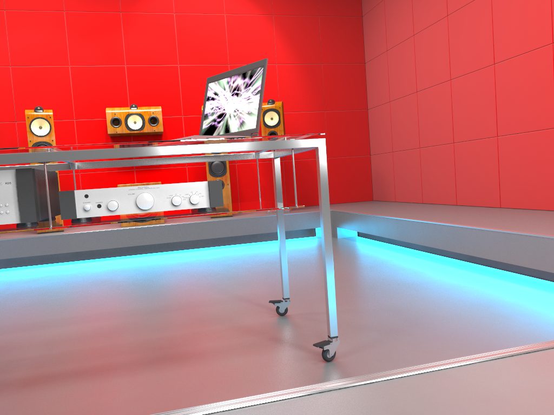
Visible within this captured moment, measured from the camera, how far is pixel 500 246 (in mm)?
2258

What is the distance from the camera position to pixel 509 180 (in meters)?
3.27

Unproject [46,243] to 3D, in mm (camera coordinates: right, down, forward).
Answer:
(-1804, 286, 3751)

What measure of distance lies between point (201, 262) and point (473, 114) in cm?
229

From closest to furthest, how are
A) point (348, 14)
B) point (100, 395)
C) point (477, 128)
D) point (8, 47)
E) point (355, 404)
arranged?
point (355, 404) < point (100, 395) < point (477, 128) < point (8, 47) < point (348, 14)

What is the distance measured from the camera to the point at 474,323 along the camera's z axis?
1715mm

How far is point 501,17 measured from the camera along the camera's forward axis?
127 inches

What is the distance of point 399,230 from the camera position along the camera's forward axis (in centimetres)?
318

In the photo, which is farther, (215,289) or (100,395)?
(215,289)

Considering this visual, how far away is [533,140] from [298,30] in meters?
2.81

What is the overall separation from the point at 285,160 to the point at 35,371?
12.3 ft

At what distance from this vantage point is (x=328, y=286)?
144 cm

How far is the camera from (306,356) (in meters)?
1.51

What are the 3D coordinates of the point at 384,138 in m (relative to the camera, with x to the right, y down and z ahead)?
(1.11, -0.71, 4.94)

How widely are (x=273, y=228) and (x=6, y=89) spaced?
8.93 feet

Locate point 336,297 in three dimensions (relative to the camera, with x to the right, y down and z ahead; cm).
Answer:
(27, 42, 221)

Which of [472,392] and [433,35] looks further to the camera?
[433,35]

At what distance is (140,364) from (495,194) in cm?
280

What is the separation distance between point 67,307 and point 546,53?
121 inches

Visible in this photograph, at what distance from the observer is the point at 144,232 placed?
155 inches

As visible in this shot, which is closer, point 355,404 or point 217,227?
point 355,404

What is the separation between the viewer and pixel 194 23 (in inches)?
187

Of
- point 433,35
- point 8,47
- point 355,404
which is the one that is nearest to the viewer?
point 355,404
